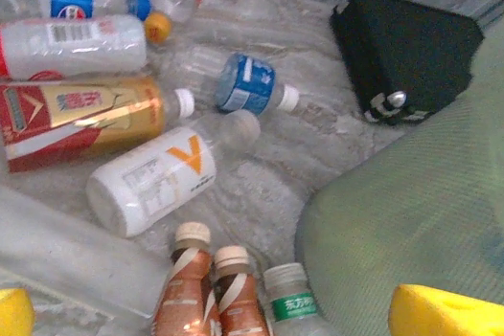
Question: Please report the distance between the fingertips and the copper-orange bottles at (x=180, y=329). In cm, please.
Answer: 21.0 centimeters.

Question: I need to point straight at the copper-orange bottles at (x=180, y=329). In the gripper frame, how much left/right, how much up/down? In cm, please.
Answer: 2.1 centimeters to the left, 16.1 centimeters down.

